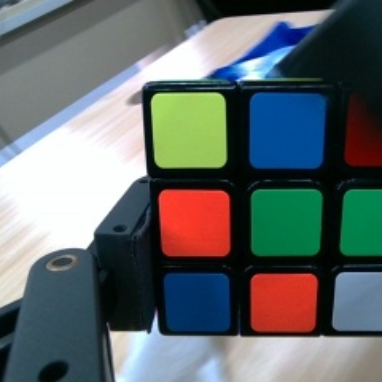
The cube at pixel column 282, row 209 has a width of 0.6 inches.
